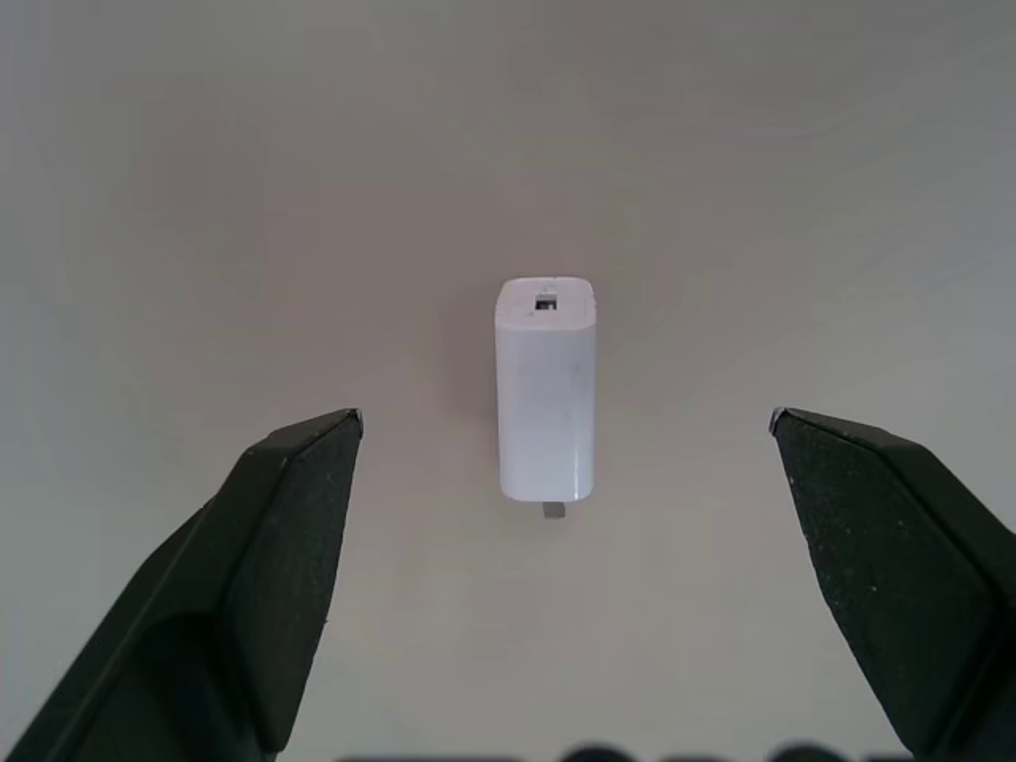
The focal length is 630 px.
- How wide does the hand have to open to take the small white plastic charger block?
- about 2.4 cm
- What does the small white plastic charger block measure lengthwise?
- about 5.8 cm
